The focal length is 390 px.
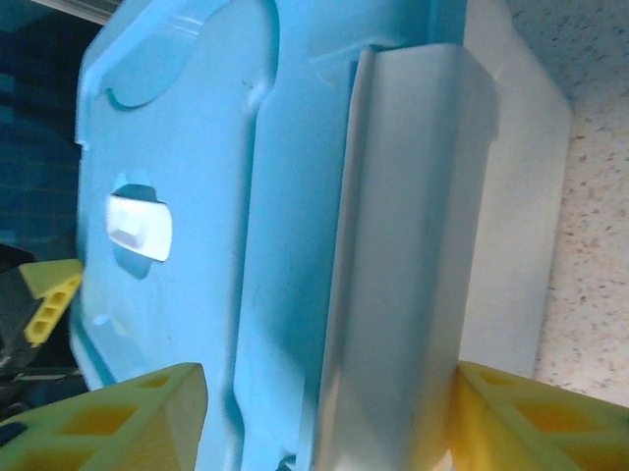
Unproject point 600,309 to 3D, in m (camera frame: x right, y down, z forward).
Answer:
(0.144, 0.035, 0.192)

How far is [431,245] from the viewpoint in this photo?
2.81 inches

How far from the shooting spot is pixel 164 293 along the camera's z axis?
0.522ft

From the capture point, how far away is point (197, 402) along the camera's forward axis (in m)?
0.088

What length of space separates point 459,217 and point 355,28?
45 mm

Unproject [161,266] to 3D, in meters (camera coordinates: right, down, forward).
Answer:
(-0.065, 0.011, 0.161)

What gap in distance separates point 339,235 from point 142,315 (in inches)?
5.45

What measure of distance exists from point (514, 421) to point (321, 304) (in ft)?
0.138

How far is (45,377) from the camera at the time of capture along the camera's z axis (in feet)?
0.975

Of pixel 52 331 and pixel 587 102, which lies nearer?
pixel 587 102

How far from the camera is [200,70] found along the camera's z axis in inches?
5.35

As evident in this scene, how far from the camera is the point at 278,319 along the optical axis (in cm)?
9.8

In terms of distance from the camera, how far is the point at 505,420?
6.3 centimetres

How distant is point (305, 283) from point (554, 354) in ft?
0.605

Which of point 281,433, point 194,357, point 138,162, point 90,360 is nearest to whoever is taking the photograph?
point 281,433

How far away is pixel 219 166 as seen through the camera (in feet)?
0.404

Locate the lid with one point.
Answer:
(198, 137)

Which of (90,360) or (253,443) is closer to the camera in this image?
(253,443)
